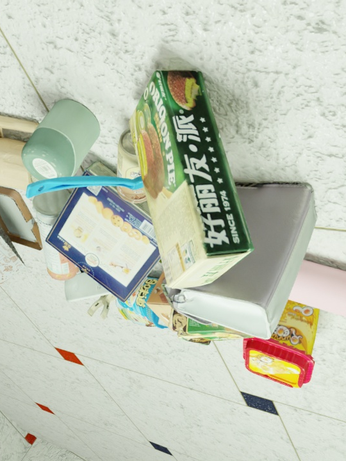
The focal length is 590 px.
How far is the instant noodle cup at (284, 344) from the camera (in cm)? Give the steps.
Opposite edges: (289, 300), (289, 386)
Actual size parallel to the image plane ≈ 14.5 cm
Size in the image = 386 - 300 = 86 px
Depth = focal length * actual size / size in the image = 590 * 14.5 / 86 = 99.5 cm
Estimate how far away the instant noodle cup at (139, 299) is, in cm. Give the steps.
Opposite edges: (116, 299), (168, 327)
Actual size parallel to the image plane ≈ 11.7 cm
Size in the image = sqrt((168 - 116)^2 + (327 - 299)^2) = 59 px
Depth = focal length * actual size / size in the image = 590 * 11.7 / 59 = 117.0 cm
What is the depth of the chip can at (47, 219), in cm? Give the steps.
Opposite edges: (51, 192), (59, 280)
Actual size parallel to the image plane ≈ 17.1 cm
Size in the image = sqrt((59 - 51)^2 + (280 - 192)^2) = 88 px
Depth = focal length * actual size / size in the image = 590 * 17.1 / 88 = 114.6 cm
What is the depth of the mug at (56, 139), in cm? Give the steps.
Opposite edges: (85, 106), (35, 180)
Actual size parallel to the image plane ≈ 13.4 cm
Size in the image = sqrt((85 - 35)^2 + (180 - 106)^2) = 89 px
Depth = focal length * actual size / size in the image = 590 * 13.4 / 89 = 88.8 cm
